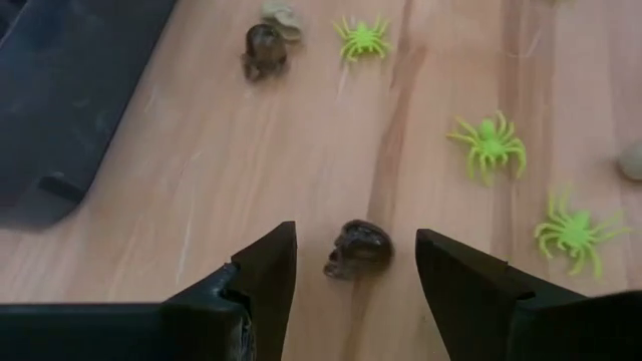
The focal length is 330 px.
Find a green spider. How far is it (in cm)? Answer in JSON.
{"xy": [494, 143], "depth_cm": 13.3}
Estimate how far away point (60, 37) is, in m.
0.113
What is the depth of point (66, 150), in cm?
12.7
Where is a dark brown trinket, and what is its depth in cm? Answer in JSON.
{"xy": [362, 254], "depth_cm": 11.2}
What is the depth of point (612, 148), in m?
0.131
